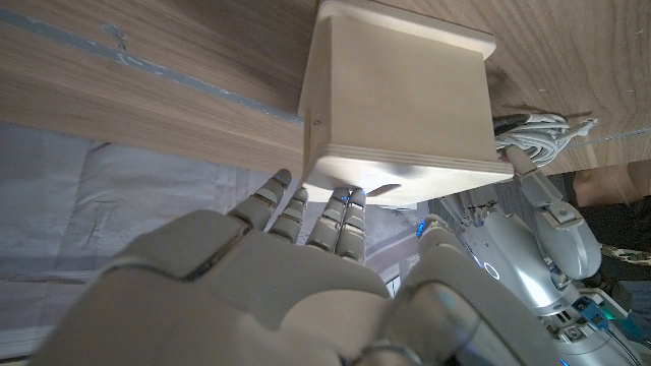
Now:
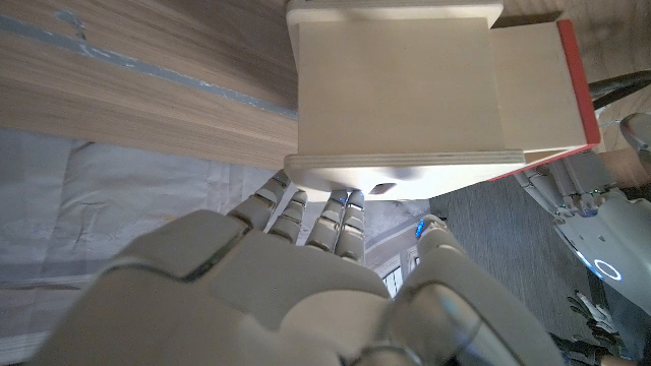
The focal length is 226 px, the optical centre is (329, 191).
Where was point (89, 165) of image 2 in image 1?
[104, 164]
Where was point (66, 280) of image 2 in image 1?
[77, 275]
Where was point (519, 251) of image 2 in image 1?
hidden
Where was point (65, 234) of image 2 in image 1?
[78, 230]
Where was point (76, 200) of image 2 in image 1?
[90, 198]
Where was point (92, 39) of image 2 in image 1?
[129, 49]
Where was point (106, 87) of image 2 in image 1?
[133, 92]
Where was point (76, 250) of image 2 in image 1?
[88, 246]
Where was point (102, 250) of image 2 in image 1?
[112, 247]
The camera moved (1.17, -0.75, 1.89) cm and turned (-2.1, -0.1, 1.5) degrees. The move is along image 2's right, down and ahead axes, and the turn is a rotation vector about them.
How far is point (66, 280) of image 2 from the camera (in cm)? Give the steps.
Match in image 1: (77, 275)
Lens distortion: small, but non-square pixels can throw off triangulation
Depth ≈ 43.4 cm
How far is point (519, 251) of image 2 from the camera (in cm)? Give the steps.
Match in image 1: hidden, so can't triangulate
Depth ≈ 161.8 cm
